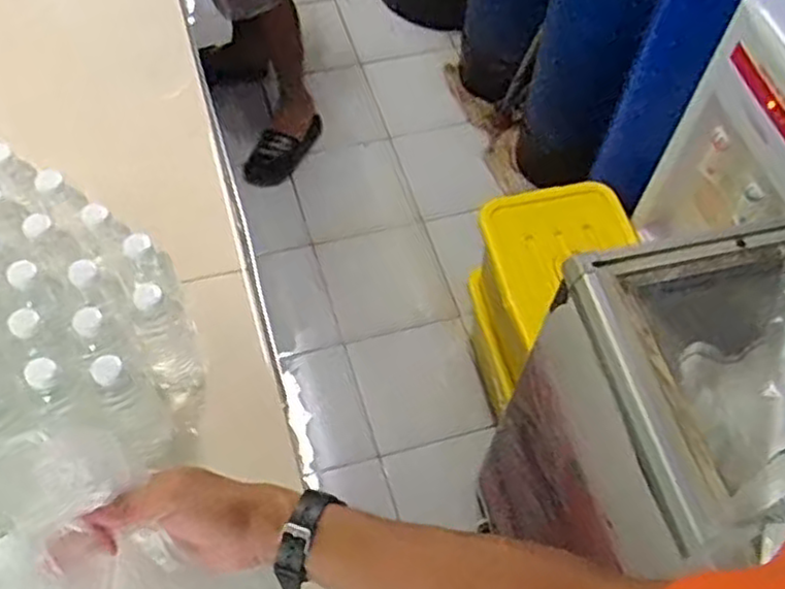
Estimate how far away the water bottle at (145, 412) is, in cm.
74.7
